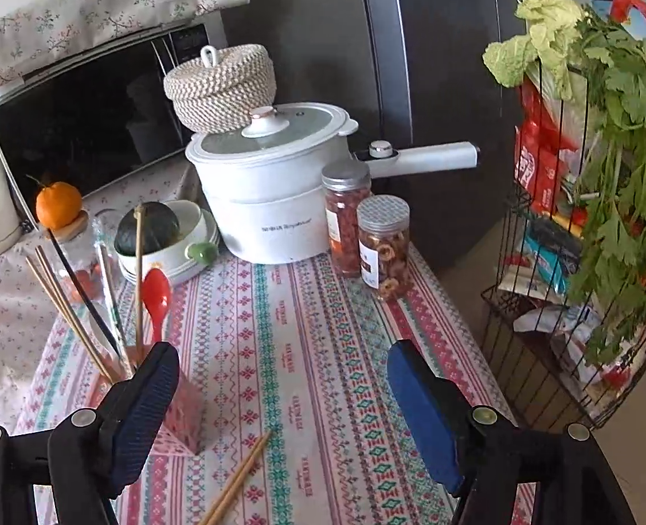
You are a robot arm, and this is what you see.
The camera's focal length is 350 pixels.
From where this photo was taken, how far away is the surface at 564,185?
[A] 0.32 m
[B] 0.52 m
[A] 0.32 m
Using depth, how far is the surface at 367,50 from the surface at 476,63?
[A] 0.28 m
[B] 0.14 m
[A] 0.28 m
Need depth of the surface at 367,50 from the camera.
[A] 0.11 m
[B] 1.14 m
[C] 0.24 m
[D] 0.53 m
[D] 0.53 m
